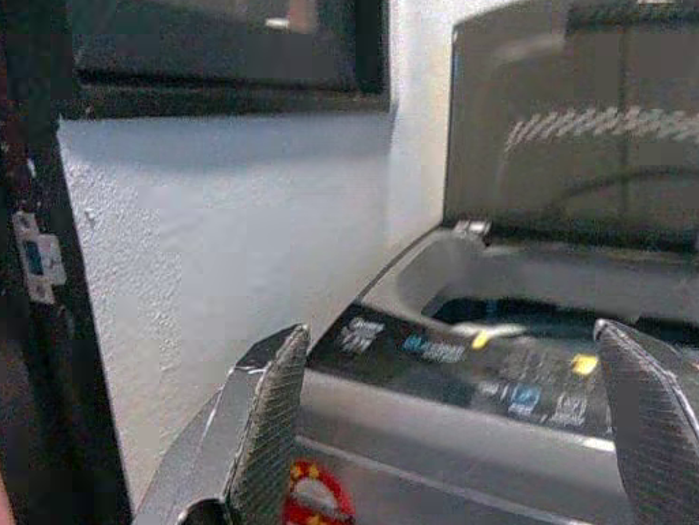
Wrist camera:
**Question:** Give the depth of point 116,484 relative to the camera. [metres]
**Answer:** It's about 0.533 metres away.

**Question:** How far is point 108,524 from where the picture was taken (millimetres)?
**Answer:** Roughly 538 millimetres from the viewpoint.

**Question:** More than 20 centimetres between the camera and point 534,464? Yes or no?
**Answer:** yes

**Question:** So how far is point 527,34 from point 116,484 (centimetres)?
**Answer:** Just about 67.2 centimetres.

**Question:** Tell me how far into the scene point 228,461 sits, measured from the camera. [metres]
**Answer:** 0.074 metres from the camera.

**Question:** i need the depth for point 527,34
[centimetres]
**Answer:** Maybe 68.9 centimetres.

